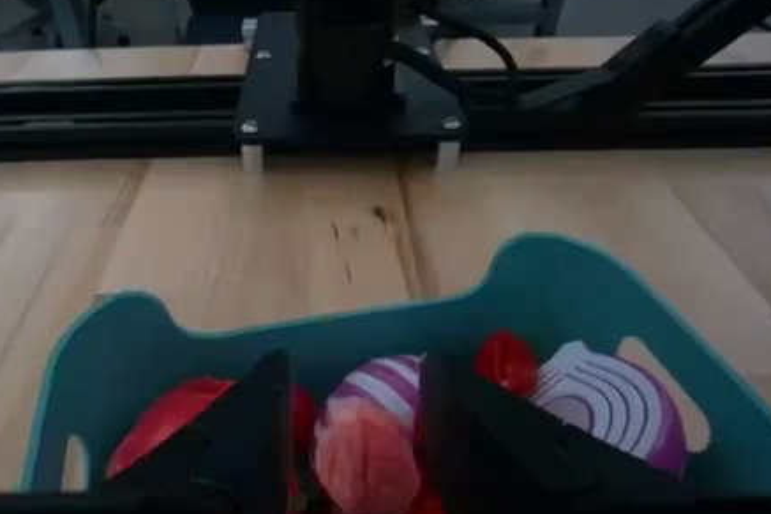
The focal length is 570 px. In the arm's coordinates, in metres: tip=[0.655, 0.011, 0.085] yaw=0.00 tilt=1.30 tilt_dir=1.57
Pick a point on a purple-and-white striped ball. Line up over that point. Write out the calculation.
Purple-and-white striped ball: pixel (380, 382)
Spot straight below the gripper: (351, 484)
Gap right in the picture ~ 0.009 m
Gap up in the picture ~ 0.028 m
Picture right, in the arm's axes = (cos(yaw), sin(yaw)) = (cos(0.00), sin(0.00)) = (1.000, 0.000)
Picture up, in the arm's axes = (-sin(yaw), cos(yaw)) = (0.000, 1.000)
Move = gap right * picture right + gap up * picture up = 0.009 * (1.000, 0.000) + 0.028 * (0.000, 1.000) = (0.009, 0.028) m
New position = tip + move = (0.655, 0.011) + (0.009, 0.028) = (0.664, 0.039) m
Length of the move = sqrt(0.009**2 + 0.028**2) = 0.029 m
Lined up to begin with (within 0.02 m)? 0.029 >= 0.02, so no
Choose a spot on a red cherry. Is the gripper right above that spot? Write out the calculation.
Red cherry: pixel (505, 357)
Spot straight below the gripper: (351, 484)
Gap right in the picture ~ 0.046 m
Gap up in the picture ~ 0.039 m
Picture right, in the arm's axes = (cos(yaw), sin(yaw)) = (cos(0.00), sin(0.00)) = (1.000, 0.000)
Picture up, in the arm's axes = (-sin(yaw), cos(yaw)) = (0.000, 1.000)
Move = gap right * picture right + gap up * picture up = 0.046 * (1.000, 0.000) + 0.039 * (0.000, 1.000) = (0.046, 0.039) m
New position = tip + move = (0.655, 0.011) + (0.046, 0.039) = (0.701, 0.050) m
Length of the move = sqrt(0.046**2 + 0.039**2) = 0.060 m
Lined up (within 0.02 m)? 0.060 >= 0.02, so no
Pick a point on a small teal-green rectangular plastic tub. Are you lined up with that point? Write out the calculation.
Small teal-green rectangular plastic tub: pixel (560, 294)
Spot straight below the gripper: (351, 484)
Gap right in the picture ~ 0.063 m
Gap up in the picture ~ 0.054 m
Picture right, in the arm's axes = (cos(yaw), sin(yaw)) = (cos(0.00), sin(0.00)) = (1.000, 0.000)
Picture up, in the arm's axes = (-sin(yaw), cos(yaw)) = (0.000, 1.000)
Move = gap right * picture right + gap up * picture up = 0.063 * (1.000, 0.000) + 0.054 * (0.000, 1.000) = (0.063, 0.054) m
New position = tip + move = (0.655, 0.011) + (0.063, 0.054) = (0.718, 0.065) m
Length of the move = sqrt(0.063**2 + 0.054**2) = 0.083 m
Lined up (within 0.02 m)? 0.083 >= 0.02, so no
